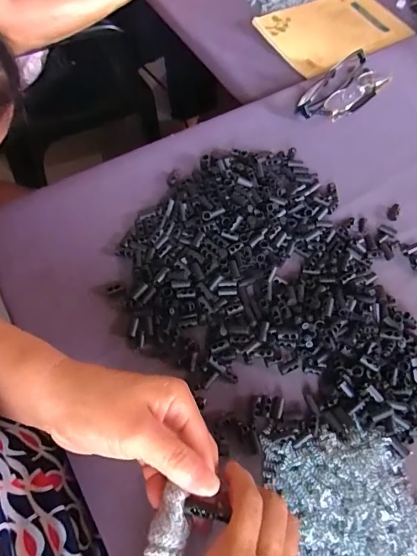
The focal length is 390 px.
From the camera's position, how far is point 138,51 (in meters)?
0.768

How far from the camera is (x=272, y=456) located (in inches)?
12.60

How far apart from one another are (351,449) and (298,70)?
477 millimetres

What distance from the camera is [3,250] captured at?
385 mm

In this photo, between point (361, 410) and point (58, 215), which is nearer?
point (361, 410)

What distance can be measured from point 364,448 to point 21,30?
0.648m

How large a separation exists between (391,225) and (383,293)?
0.090 metres

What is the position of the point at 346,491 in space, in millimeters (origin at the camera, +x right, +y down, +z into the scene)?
(105, 162, 298)

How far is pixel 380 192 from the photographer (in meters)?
0.445

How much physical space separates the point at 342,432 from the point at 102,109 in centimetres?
79.8

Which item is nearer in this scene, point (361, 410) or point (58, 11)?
point (361, 410)

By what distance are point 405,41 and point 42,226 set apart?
0.588 metres

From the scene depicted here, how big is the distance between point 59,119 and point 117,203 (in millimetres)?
511

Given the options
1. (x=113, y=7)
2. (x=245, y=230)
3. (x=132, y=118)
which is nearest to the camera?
(x=245, y=230)

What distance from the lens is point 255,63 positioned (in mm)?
573

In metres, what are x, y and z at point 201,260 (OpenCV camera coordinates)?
(-0.007, -0.017, 0.379)

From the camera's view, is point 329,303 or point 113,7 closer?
point 329,303

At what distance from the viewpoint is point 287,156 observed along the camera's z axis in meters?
0.452

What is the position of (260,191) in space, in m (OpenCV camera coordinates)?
(0.055, -0.092, 0.416)

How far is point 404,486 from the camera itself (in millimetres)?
312

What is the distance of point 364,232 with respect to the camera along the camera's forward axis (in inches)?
16.40

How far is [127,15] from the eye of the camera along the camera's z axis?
2.164 feet

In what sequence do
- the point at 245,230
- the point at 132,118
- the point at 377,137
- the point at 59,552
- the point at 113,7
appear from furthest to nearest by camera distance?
1. the point at 132,118
2. the point at 113,7
3. the point at 377,137
4. the point at 245,230
5. the point at 59,552
